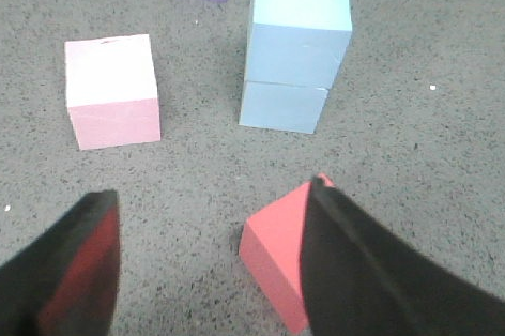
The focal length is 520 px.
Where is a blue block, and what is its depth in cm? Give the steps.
Pixel: (275, 107)
Edge pixels: (242, 103), (320, 111)
Size in pixels = √((320 − 242)² + (111 − 103)²) = 78 px
Actual size ≈ 5.8 cm
Depth = focal length × actual size ÷ size in pixels = 520 × 5.8 ÷ 78 = 38.7 cm
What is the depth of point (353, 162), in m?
0.40
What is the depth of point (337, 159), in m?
0.40
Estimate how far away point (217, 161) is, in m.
0.40
